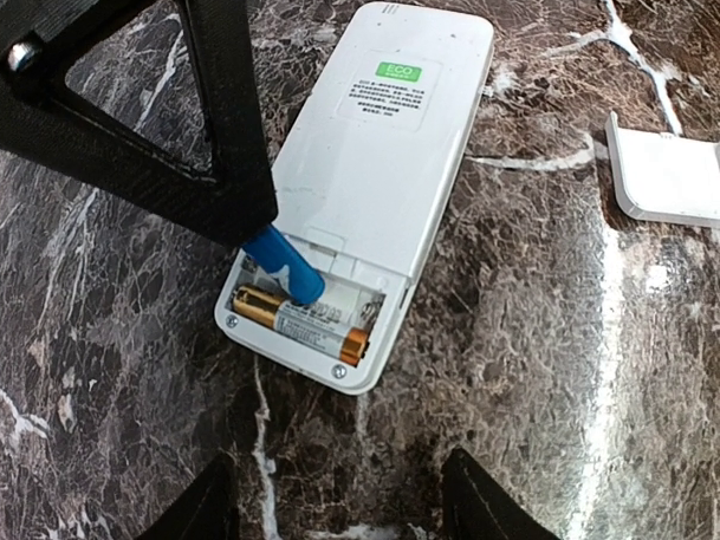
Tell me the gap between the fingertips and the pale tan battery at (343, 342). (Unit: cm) 3.5 cm
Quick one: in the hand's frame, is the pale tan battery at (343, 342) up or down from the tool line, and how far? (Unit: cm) up by 2.3 cm
